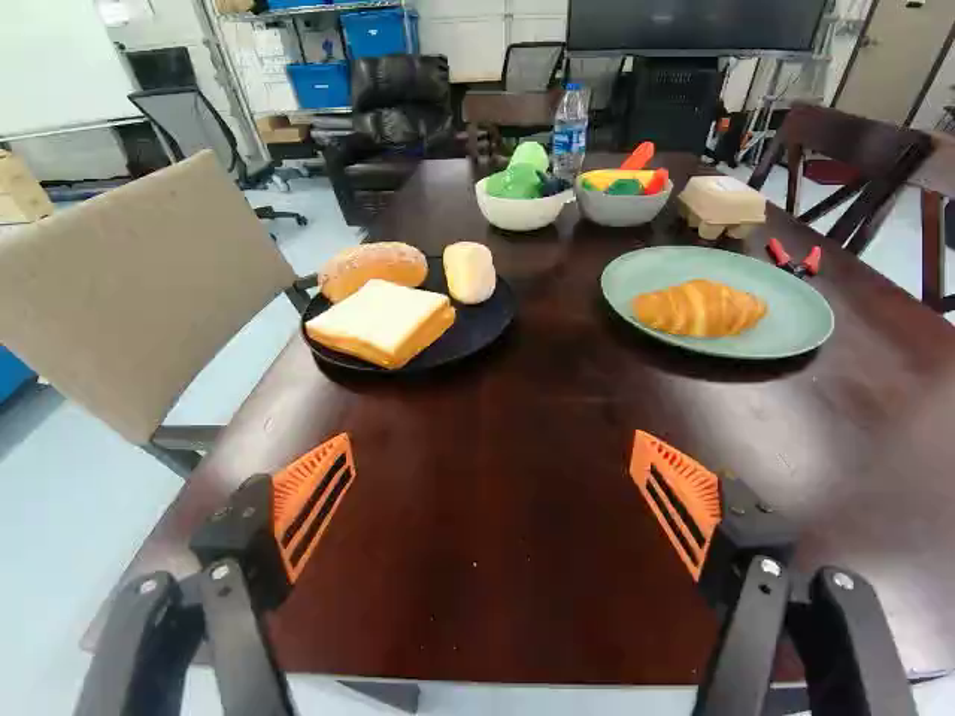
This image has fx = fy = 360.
Q1. Before the grasp: does the golden croissant fit within a 10 centimeters grip aperture?
A1. Yes.

Q2. quick check: the golden croissant or the bottle closer to cam?
A2. The golden croissant is closest.

Q3. Planning a pinch grasp: is the pale roll narrower than the 3 centimeters finger gap?
A3. No.

Q4. How much distance lies between the round green plate at column 805, row 316 and the golden croissant, point to point?
A4. Roughly 13.9 centimeters.

Q5. Which of the sandwich and the white bowl at column 524, row 211 is the camera farther from?
A5. The white bowl, it's more distant.

Q6. Give me the range from the camera to the egg carton.
A6. Maybe 55.5 centimeters.

Q7. Depth reading at the black plate at column 481, row 328?
A7. Roughly 40.7 centimeters from the viewpoint.

